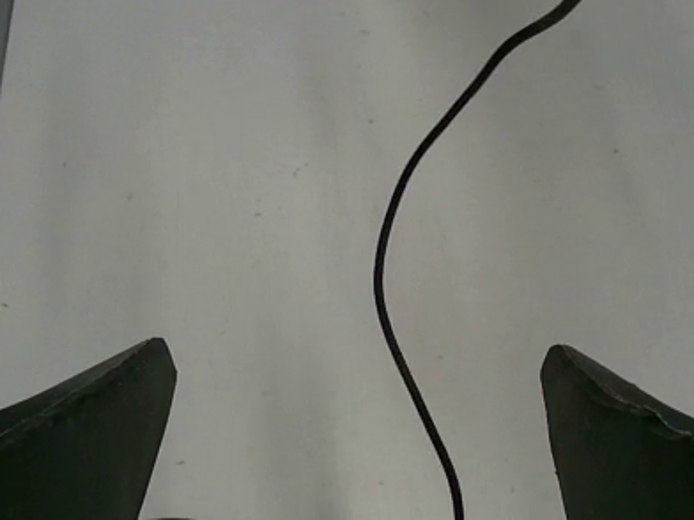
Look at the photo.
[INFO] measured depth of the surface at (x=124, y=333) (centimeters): 33
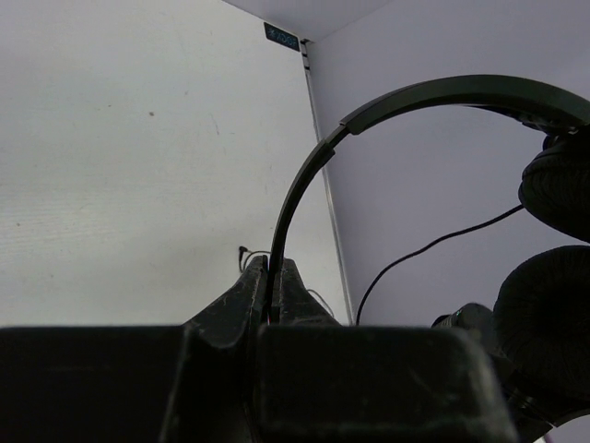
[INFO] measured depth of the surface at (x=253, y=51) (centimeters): 66
